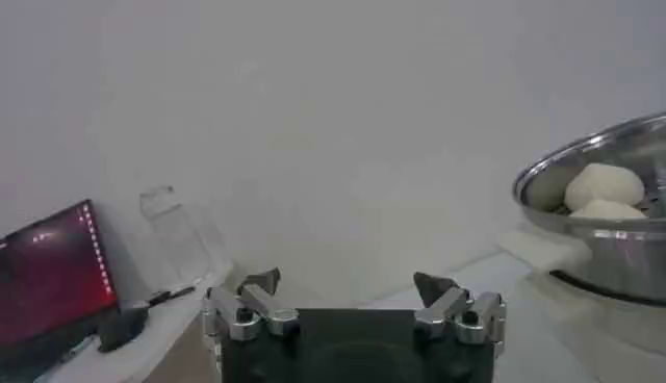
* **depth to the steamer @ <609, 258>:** 278 mm.
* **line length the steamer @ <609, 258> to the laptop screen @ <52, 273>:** 990 mm.
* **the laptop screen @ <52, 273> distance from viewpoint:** 765 mm.
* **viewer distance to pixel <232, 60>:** 677 mm.
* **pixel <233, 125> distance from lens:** 703 mm.
